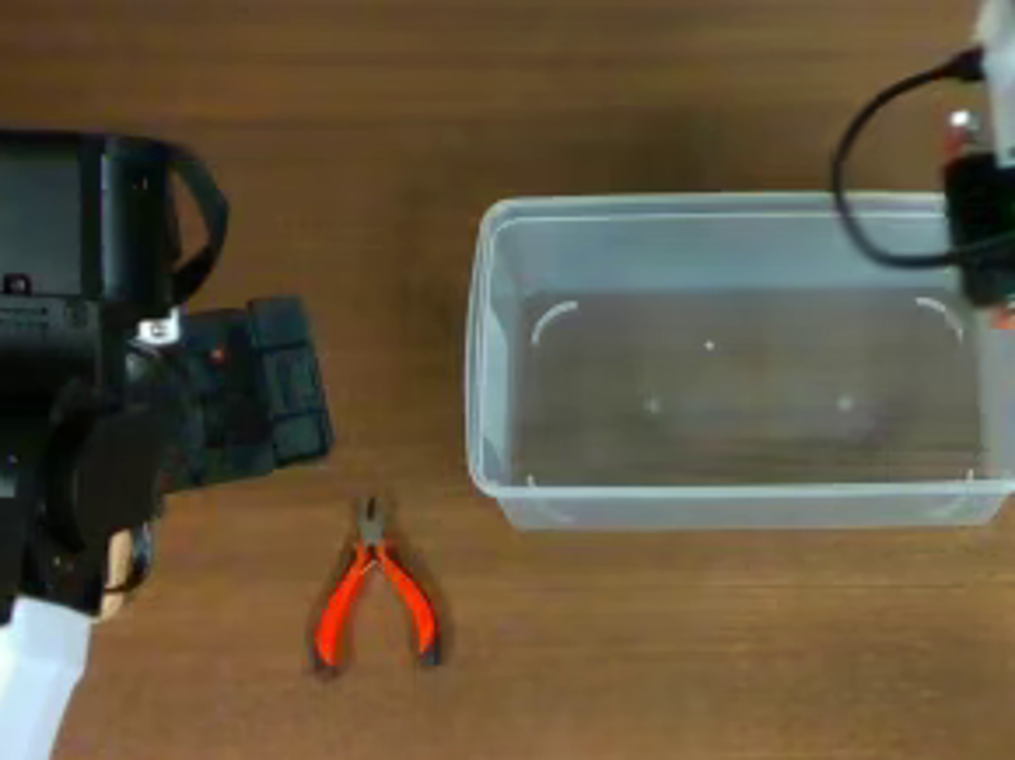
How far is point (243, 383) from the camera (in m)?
0.608
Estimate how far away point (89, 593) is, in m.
0.455
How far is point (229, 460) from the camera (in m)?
0.609
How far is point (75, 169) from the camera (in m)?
0.471
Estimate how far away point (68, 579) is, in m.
0.441
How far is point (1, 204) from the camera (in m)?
0.472
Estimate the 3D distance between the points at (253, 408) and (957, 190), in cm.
31.5
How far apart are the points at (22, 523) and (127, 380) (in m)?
0.097
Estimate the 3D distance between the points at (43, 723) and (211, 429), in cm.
18.6
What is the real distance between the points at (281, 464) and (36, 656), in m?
0.215
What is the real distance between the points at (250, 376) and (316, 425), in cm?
3.7
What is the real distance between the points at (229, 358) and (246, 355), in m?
0.007
